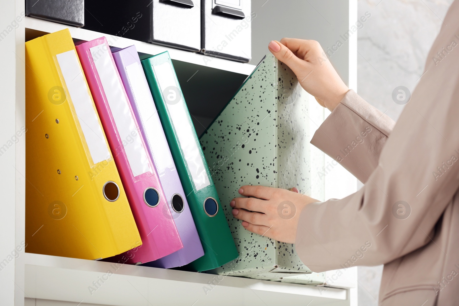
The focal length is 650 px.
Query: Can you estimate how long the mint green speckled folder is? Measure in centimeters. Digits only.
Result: 33.8
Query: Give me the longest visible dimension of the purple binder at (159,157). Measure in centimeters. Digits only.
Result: 31.2
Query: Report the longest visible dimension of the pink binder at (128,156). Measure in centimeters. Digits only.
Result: 30.6
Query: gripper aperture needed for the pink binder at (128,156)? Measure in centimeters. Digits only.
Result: 6.7
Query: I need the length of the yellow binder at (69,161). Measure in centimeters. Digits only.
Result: 29.9
